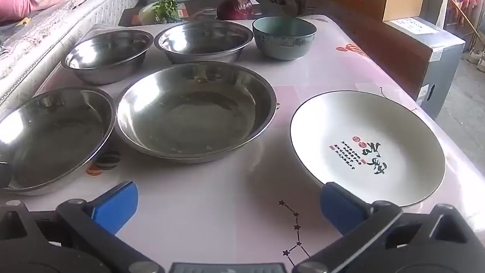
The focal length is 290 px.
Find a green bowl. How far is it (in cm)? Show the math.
Location: (282, 37)
Opposite edges: (254, 38), (314, 38)
Size in pixels = 314 - 254 = 60 px
Real size ~ 10.1 cm
Distance from the camera = focal length * real size / size in pixels = 290 * 10.1 / 60 = 48.8 cm
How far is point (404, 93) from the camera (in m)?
0.426
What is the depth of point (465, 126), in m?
1.079
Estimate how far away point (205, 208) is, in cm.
25.8
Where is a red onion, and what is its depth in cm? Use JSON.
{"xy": [233, 6], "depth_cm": 74.8}
